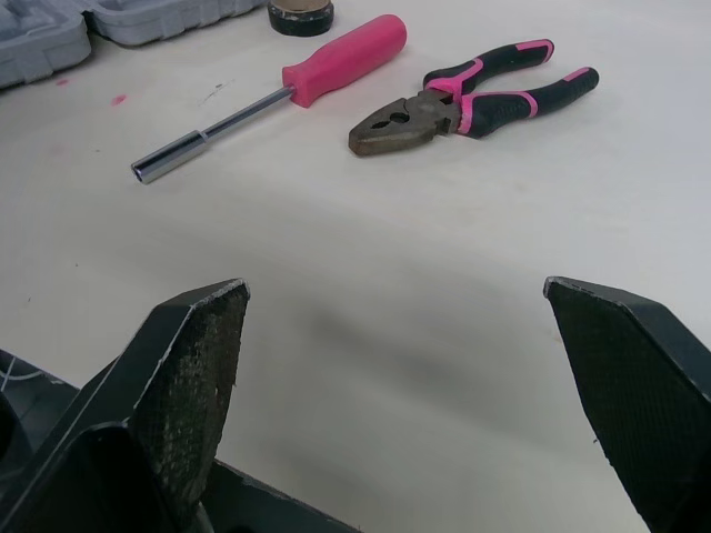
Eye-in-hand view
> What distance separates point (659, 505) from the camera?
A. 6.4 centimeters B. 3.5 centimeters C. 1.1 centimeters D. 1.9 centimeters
A
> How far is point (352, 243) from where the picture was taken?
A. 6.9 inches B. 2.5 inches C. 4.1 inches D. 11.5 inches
A
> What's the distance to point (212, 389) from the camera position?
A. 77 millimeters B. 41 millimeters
A
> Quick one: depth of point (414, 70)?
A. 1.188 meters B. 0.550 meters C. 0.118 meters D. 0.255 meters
D
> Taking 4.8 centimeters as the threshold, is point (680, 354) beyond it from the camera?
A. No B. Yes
B
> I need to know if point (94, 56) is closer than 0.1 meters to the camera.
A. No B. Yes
A
